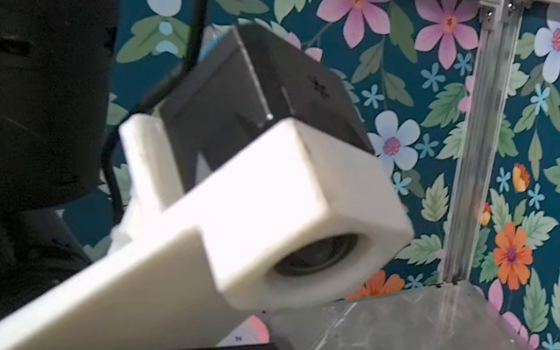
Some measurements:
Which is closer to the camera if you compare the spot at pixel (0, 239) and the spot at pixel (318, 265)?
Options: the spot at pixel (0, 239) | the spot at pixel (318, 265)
the spot at pixel (318, 265)
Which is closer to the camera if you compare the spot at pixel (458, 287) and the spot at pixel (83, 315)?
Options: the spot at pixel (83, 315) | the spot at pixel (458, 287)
the spot at pixel (83, 315)
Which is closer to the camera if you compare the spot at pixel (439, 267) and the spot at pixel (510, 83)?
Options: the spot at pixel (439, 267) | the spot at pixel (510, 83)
the spot at pixel (510, 83)
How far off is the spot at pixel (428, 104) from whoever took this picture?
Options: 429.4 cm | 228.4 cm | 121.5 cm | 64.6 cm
64.6 cm
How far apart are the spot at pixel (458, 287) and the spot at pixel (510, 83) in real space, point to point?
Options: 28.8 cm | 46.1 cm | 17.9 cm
28.8 cm
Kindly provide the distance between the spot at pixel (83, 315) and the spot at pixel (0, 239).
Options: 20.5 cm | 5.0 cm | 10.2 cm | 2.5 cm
5.0 cm
